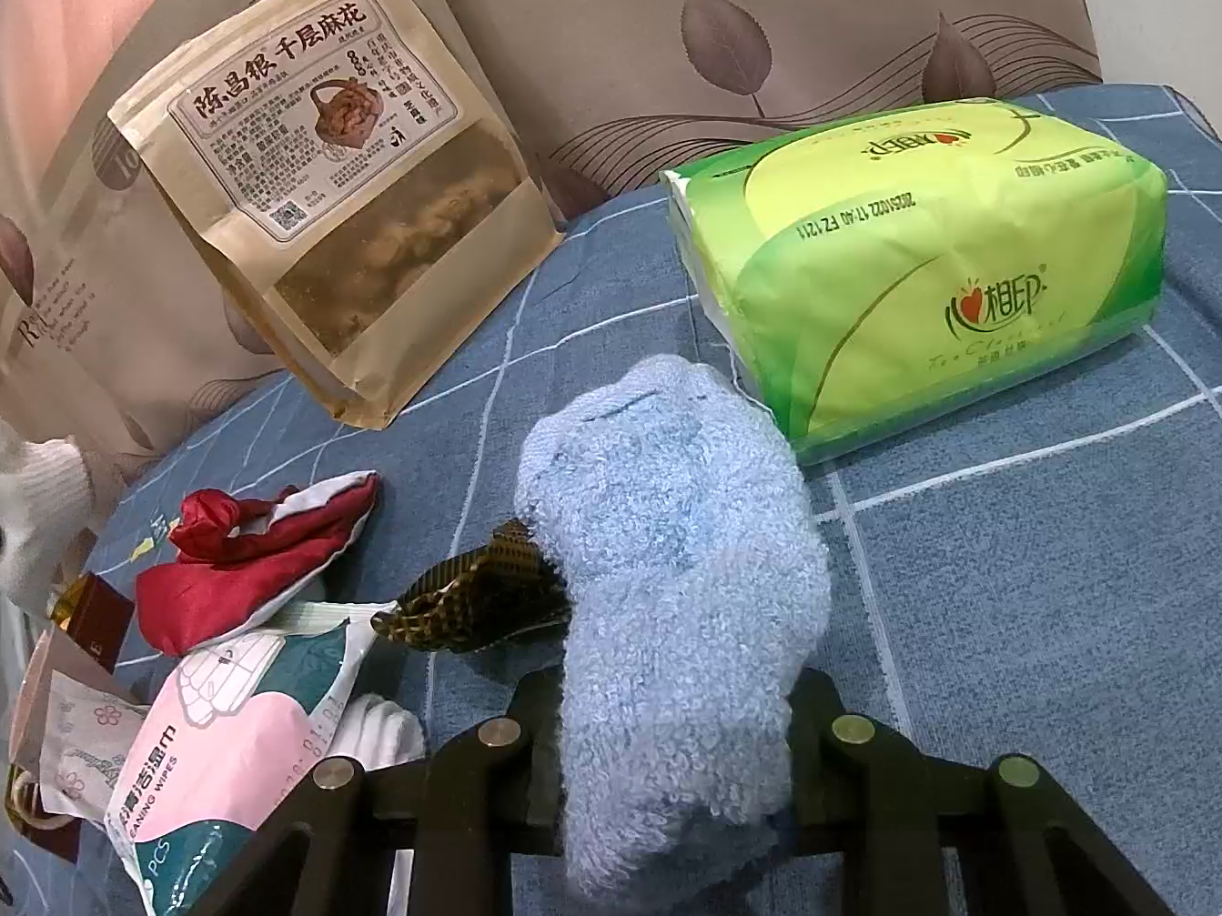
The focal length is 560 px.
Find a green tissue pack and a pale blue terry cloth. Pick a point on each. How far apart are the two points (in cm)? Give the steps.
Green tissue pack: pixel (934, 273), depth ≈ 11.1 cm
Pale blue terry cloth: pixel (679, 574), depth ≈ 9.5 cm
Difference across the image ≈ 8.6 cm
Depth difference = 11.1 - 9.5 = 1.6 cm
Total distance = √(difference across the image² + depth difference²) = √(8.6² + 1.6²) = 8.7 cm
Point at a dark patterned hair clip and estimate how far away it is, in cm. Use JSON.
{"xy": [479, 601], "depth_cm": 10.7}
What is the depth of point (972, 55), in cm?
25.3
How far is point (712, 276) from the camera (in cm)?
11.9
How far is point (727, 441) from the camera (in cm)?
11.1
